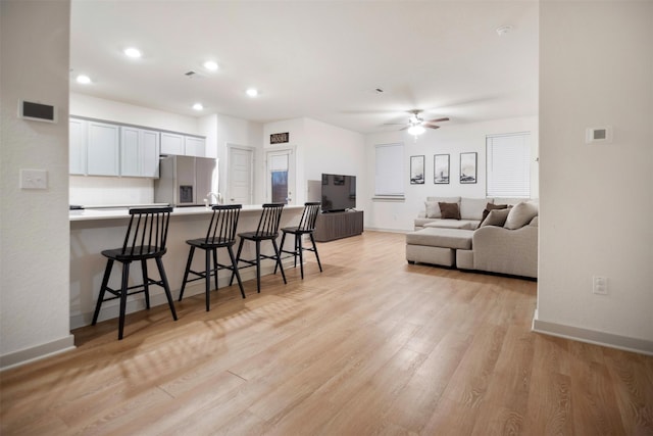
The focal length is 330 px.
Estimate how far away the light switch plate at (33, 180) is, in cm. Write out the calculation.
Endpoints: (19, 178), (47, 178)
True size: about 18.0 cm
Size in the image = 47 - 19 = 28 px
Depth = focal length * true size / size in the image = 330 * 18.0 / 28 = 212.1 cm
